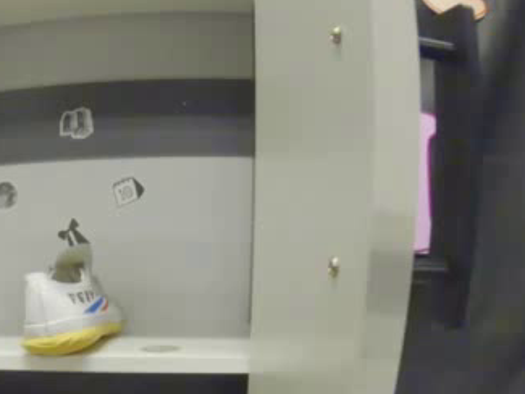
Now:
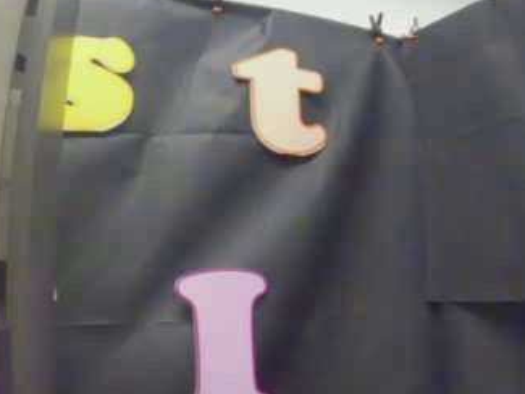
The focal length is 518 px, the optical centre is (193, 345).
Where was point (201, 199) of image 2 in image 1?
hidden
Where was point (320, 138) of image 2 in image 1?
[480, 7]
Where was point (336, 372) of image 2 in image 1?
[503, 221]
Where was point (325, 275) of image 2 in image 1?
[492, 128]
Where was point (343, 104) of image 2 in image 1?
out of view
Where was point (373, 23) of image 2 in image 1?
out of view
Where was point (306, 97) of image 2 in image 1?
out of view
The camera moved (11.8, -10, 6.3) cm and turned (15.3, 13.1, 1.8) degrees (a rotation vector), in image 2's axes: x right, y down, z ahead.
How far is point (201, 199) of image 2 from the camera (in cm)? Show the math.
Same point in image 1: hidden, so can't triangulate
Depth by eye ≈ 93.5 cm
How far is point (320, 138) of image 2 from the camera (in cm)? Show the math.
Same point in image 1: (480, 7)
Lens distortion: too large to triangulate
Depth by eye ≈ 95.4 cm
